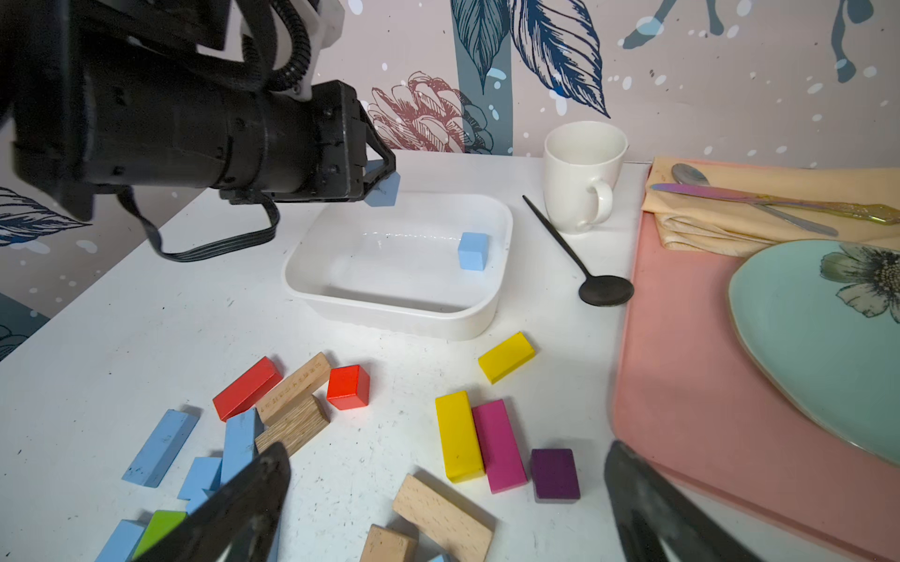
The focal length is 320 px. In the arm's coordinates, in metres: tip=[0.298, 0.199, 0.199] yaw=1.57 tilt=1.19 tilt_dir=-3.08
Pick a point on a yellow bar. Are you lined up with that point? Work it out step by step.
Yellow bar: at (464, 465)
Where the gripper would land if lowered straight down: (483, 527)
Error right in the image ≈ -0.011 m
Error up in the image ≈ 0.035 m
Image right, in the arm's axes = (cos(yaw), sin(yaw)) = (cos(1.57), sin(1.57)) = (0.001, 1.000)
Image up, in the arm's axes = (-sin(yaw), cos(yaw)) = (-1.000, 0.001)
Move = error right × image right + error up × image up = -0.011 × (0.001, 1.000) + 0.035 × (-1.000, 0.001) = (-0.035, -0.011) m
Target = tip + move = (0.298, 0.199) + (-0.035, -0.011) = (0.263, 0.188) m
Length of the move = √((-0.035)² + (-0.011)²) = 0.037 m
Lined up (within 0.02 m)? 0.037 ≥ 0.02, so no
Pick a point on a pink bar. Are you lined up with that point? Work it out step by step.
Pink bar: at (504, 469)
Where the gripper would land if lowered straight down: (483, 527)
Error right in the image ≈ 0.018 m
Error up in the image ≈ 0.034 m
Image right, in the arm's axes = (cos(yaw), sin(yaw)) = (cos(1.57), sin(1.57)) = (0.001, 1.000)
Image up, in the arm's axes = (-sin(yaw), cos(yaw)) = (-1.000, 0.001)
Move = error right × image right + error up × image up = 0.018 × (0.001, 1.000) + 0.034 × (-1.000, 0.001) = (-0.034, 0.018) m
Target = tip + move = (0.298, 0.199) + (-0.034, 0.018) = (0.264, 0.217) m
Length of the move = √((-0.034)² + 0.018²) = 0.038 m
Lined up (within 0.02 m)? 0.038 ≥ 0.02, so no
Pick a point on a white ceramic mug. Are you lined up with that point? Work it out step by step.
White ceramic mug: at (586, 147)
Where the gripper would land if lowered straight down: (483, 527)
Error right in the image ≈ 0.144 m
Error up in the image ≈ 0.326 m
Image right, in the arm's axes = (cos(yaw), sin(yaw)) = (cos(1.57), sin(1.57)) = (0.001, 1.000)
Image up, in the arm's axes = (-sin(yaw), cos(yaw)) = (-1.000, 0.001)
Move = error right × image right + error up × image up = 0.144 × (0.001, 1.000) + 0.326 × (-1.000, 0.001) = (-0.326, 0.144) m
Target = tip + move = (0.298, 0.199) + (-0.326, 0.144) = (-0.028, 0.343) m
Length of the move = √((-0.326)² + 0.144²) = 0.356 m
Lined up (within 0.02 m)? 0.356 ≥ 0.02, so no
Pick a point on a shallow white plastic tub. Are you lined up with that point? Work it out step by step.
Shallow white plastic tub: at (373, 268)
Where the gripper would land if lowered straight down: (483, 527)
Error right in the image ≈ -0.128 m
Error up in the image ≈ 0.259 m
Image right, in the arm's axes = (cos(yaw), sin(yaw)) = (cos(1.57), sin(1.57)) = (0.001, 1.000)
Image up, in the arm's axes = (-sin(yaw), cos(yaw)) = (-1.000, 0.001)
Move = error right × image right + error up × image up = -0.128 × (0.001, 1.000) + 0.259 × (-1.000, 0.001) = (-0.259, -0.128) m
Target = tip + move = (0.298, 0.199) + (-0.259, -0.128) = (0.039, 0.071) m
Length of the move = √((-0.259)² + (-0.128)²) = 0.289 m
Lined up (within 0.02 m)? 0.289 ≥ 0.02, so no
